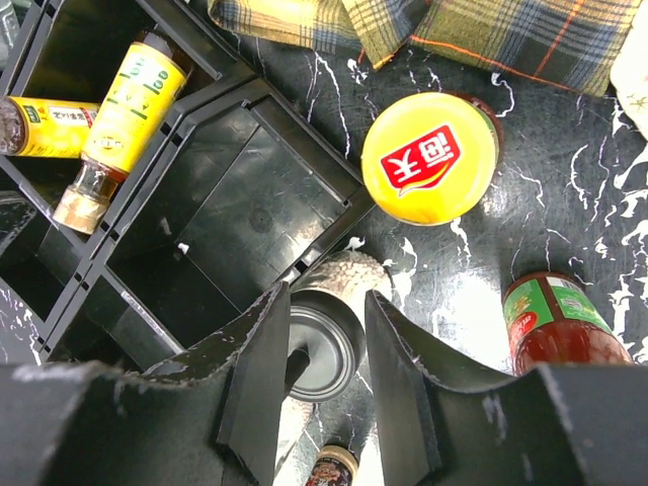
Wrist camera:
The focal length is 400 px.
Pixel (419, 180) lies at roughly 99 millimetres from the camera.
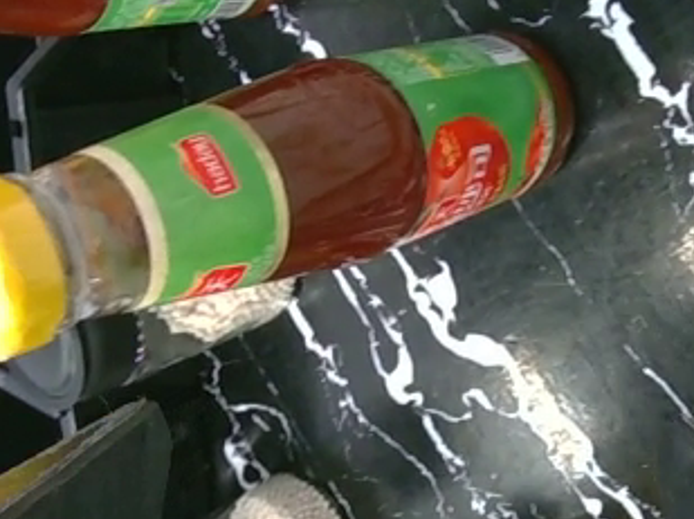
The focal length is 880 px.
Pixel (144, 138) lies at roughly 182 millimetres from the camera.
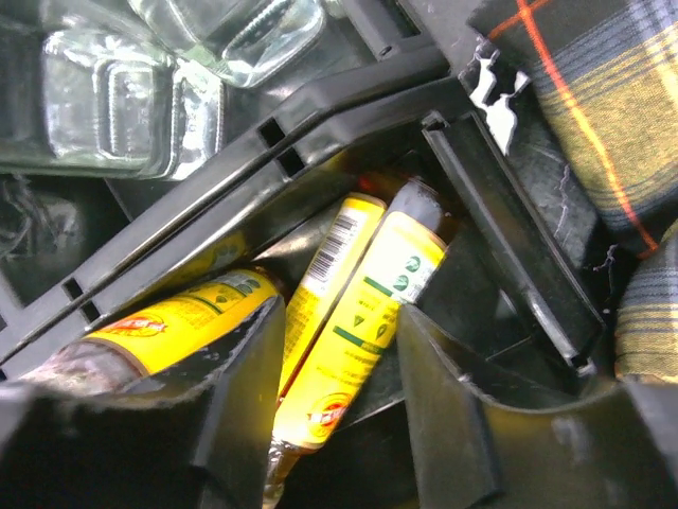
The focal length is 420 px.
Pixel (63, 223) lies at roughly 182 millimetres from the camera.
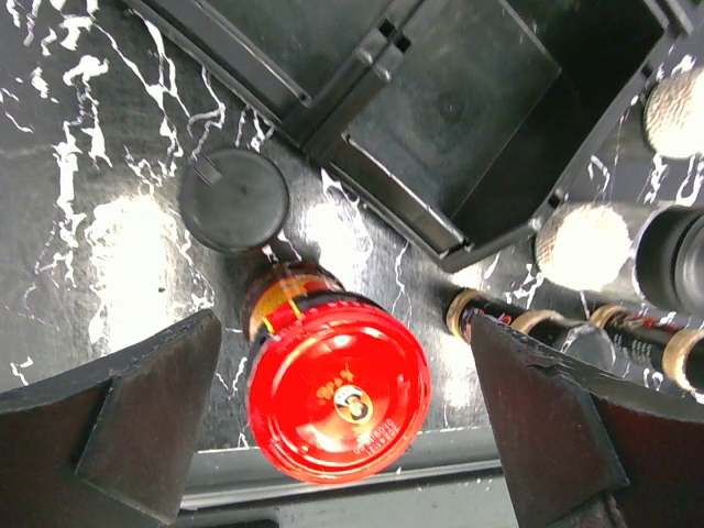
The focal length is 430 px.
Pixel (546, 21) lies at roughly 275 millimetres from the camera.
